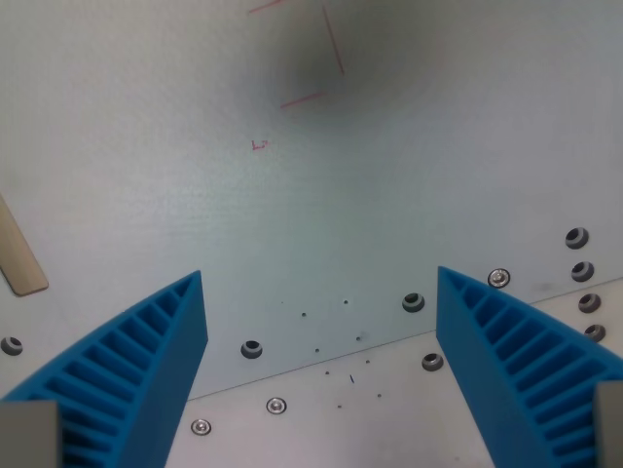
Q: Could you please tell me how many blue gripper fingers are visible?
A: Two blue fingers.
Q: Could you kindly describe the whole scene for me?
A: The photo looks down on a pale, mostly empty work surface, with two blue ribbed gripper fingers reaching in from the lower corners. Faint red lines are drawn near the top, and a piece of light wood lies at the left edge. Round holes, metal fittings and small dark dots are scattered across the lower part, where a seam runs across the surface.
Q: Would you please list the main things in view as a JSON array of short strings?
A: ["blue ribbed gripper fingers", "pale table surface", "wooden piece", "red line markings", "round holes", "metal screws or fittings", "small black dots"]
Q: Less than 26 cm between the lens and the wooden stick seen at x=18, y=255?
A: no
